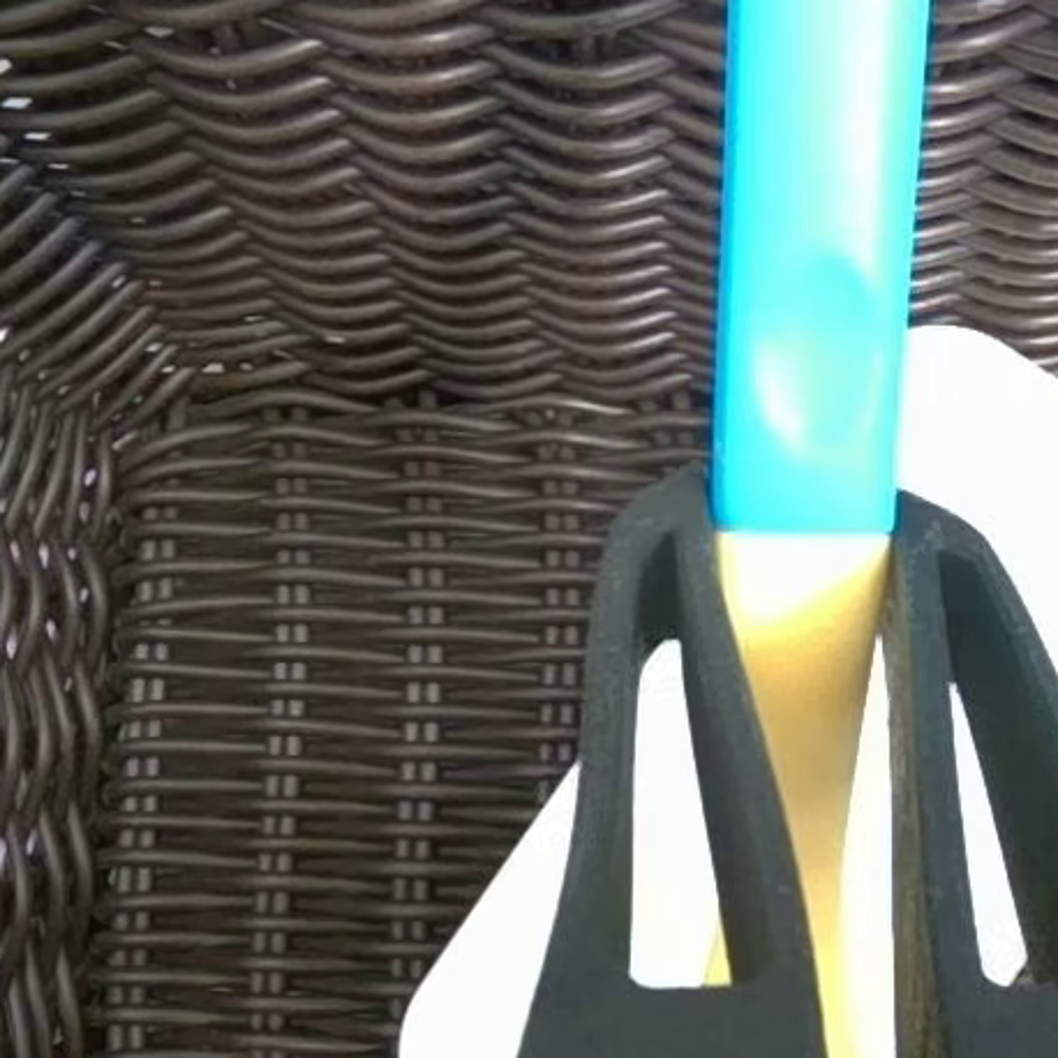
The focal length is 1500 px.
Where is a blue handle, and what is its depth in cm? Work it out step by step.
Location: (788, 405)
Endpoints: (723, 128), (917, 139)
Apparent size = sqrt((917 - 723)**2 + (139 - 128)**2) = 194 px
Real size ~ 1.4 cm
Depth = focal length * real size / apparent size = 1500 * 1.4 / 194 = 10.8 cm
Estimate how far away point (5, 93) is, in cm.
17.5
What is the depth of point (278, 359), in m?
0.239
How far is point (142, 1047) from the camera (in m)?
0.223
